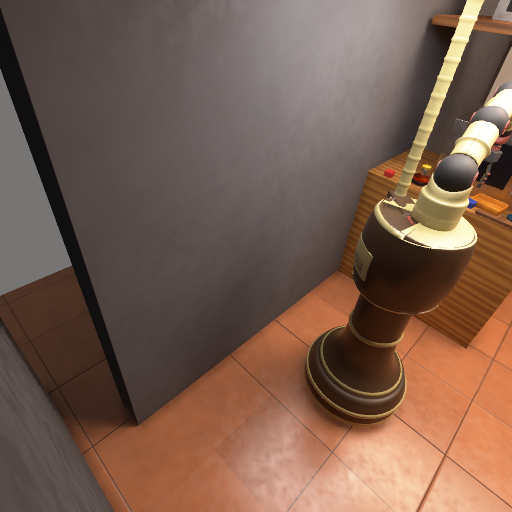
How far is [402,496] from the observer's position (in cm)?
150.4

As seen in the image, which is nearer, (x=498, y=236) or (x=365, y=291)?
(x=365, y=291)

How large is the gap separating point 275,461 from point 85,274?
1.221 metres

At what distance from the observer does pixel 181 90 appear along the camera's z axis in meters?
0.934

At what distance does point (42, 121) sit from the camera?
2.406ft

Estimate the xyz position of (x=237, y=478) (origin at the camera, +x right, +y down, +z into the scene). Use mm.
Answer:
(-83, 1000, 1512)

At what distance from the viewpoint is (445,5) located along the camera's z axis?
1786 mm

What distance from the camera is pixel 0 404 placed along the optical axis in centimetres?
29.4

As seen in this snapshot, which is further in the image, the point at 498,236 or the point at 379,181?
the point at 379,181

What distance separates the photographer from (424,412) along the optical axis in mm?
1814

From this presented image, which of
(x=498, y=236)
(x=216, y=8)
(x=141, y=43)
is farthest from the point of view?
(x=498, y=236)

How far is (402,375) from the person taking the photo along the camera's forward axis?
1753 millimetres

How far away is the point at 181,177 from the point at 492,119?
3.402 ft

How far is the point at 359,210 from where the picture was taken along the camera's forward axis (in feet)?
7.545

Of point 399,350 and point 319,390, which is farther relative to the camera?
point 399,350

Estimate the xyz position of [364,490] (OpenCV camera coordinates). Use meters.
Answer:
(0.488, 1.054, 1.511)

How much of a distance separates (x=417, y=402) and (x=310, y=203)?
4.083ft

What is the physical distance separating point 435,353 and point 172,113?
206.5 cm

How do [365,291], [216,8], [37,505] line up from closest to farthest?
[37,505], [216,8], [365,291]

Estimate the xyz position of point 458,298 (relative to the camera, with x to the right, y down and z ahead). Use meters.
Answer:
(1.241, 0.261, 2.061)

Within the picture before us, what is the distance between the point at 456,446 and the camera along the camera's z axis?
1.688m

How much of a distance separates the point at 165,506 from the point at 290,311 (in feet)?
4.176

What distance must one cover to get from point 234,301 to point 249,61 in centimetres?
108.5
